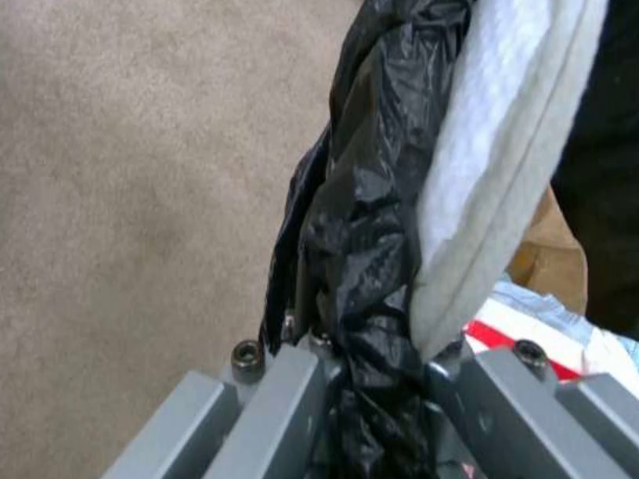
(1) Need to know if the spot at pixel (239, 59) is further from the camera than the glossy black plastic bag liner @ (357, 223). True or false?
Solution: true
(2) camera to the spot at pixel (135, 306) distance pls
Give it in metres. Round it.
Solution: 0.51 metres
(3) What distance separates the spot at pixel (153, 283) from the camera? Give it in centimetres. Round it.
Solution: 54 centimetres
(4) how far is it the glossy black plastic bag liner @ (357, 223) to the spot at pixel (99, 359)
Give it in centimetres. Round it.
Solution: 48 centimetres
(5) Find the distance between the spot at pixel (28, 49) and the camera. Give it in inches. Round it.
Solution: 24 inches
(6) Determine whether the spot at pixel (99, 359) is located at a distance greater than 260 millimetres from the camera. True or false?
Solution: true
